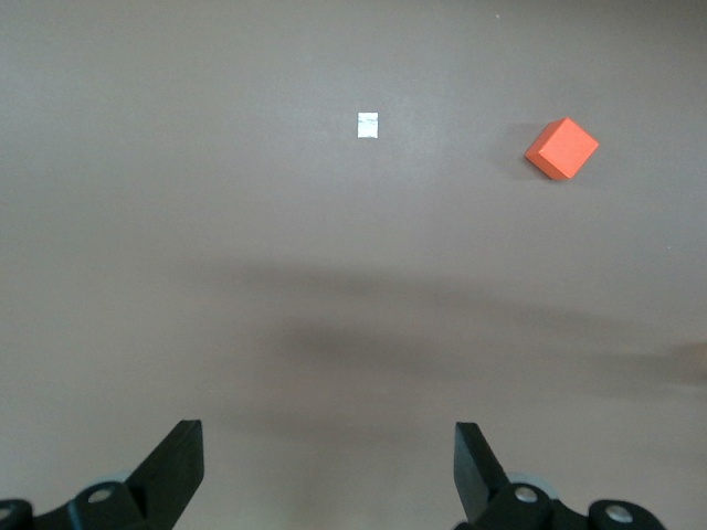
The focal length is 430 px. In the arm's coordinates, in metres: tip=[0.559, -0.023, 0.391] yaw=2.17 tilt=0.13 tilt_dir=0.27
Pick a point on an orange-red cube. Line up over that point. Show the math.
Orange-red cube: at (563, 146)
Spot straight below the gripper: (361, 254)
Error right in the picture ≈ 0.229 m
Error up in the picture ≈ 0.126 m
Picture right, in the arm's axes = (cos(yaw), sin(yaw)) = (cos(2.17), sin(2.17)) = (-0.564, 0.826)
Picture up, in the arm's axes = (-sin(yaw), cos(yaw)) = (-0.826, -0.564)
Move = error right * picture right + error up * picture up = 0.229 * (-0.564, 0.826) + 0.126 * (-0.826, -0.564) = (-0.233, 0.118) m
Target = tip + move = (0.559, -0.023) + (-0.233, 0.118) = (0.326, 0.095) m
Length of the move = sqrt((-0.233)^2 + 0.118^2) = 0.261 m
Lined up before the move (within 0.02 m)? 0.261 >= 0.02, so no
